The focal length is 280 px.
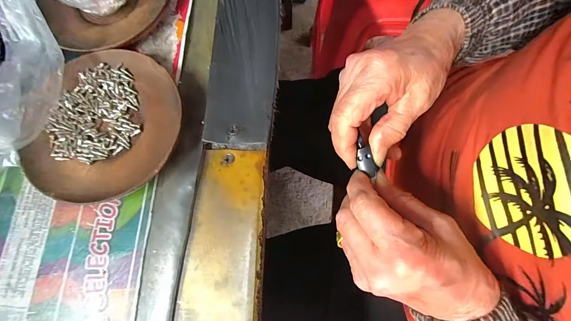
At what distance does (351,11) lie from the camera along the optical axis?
1.610ft

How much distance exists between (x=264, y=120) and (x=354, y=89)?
0.220ft

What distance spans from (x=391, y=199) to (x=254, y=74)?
137 millimetres

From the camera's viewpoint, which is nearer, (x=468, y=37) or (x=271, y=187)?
(x=468, y=37)

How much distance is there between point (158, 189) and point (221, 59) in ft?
0.36

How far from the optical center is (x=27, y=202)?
0.668 feet

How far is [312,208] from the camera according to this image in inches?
32.94

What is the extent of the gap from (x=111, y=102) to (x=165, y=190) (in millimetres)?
81

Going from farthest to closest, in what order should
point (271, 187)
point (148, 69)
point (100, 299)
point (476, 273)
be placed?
1. point (271, 187)
2. point (148, 69)
3. point (100, 299)
4. point (476, 273)

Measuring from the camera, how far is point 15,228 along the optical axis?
200 millimetres

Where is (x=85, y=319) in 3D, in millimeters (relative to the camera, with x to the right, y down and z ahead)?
(-132, 105, 183)

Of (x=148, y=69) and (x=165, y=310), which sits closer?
(x=165, y=310)

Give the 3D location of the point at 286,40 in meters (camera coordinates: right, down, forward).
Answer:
(0.002, -0.435, 1.004)

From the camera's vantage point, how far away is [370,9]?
447 mm

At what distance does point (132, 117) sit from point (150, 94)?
0.070ft

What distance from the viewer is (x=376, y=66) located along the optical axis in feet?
0.57

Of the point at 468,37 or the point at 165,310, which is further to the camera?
the point at 468,37

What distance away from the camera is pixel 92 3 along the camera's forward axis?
21.9cm

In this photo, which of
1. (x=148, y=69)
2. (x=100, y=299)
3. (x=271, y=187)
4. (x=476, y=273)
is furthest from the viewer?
(x=271, y=187)

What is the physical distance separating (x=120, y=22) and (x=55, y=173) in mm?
132

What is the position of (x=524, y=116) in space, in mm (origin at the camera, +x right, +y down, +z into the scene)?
(152, -28, 177)

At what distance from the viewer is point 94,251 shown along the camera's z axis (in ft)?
0.63

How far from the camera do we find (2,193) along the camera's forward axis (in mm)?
205
